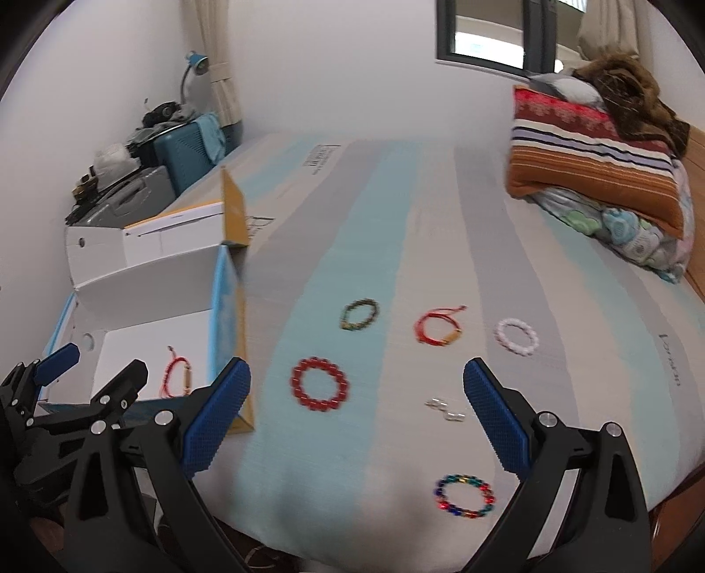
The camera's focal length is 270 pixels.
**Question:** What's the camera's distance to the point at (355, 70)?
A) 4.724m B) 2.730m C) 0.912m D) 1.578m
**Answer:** C)

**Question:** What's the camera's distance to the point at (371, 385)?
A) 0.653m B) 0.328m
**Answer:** B)

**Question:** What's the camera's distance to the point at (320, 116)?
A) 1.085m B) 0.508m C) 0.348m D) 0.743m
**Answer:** A)

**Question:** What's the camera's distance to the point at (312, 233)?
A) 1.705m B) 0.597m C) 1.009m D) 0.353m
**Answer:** B)

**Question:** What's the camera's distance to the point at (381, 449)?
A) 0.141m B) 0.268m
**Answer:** B)

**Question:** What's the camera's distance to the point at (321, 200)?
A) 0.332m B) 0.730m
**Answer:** B)

